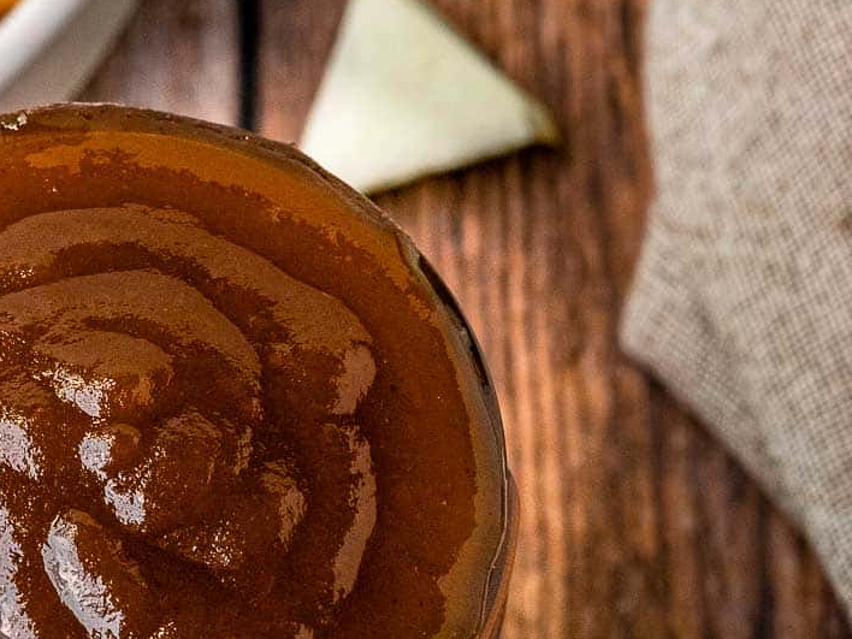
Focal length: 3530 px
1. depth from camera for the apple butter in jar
30.2 cm
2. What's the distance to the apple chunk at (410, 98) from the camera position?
42.9 cm
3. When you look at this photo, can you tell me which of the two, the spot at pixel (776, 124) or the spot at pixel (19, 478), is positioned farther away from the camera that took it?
the spot at pixel (776, 124)
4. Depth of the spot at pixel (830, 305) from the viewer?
39.5 cm
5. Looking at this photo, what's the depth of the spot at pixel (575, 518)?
42.0 cm
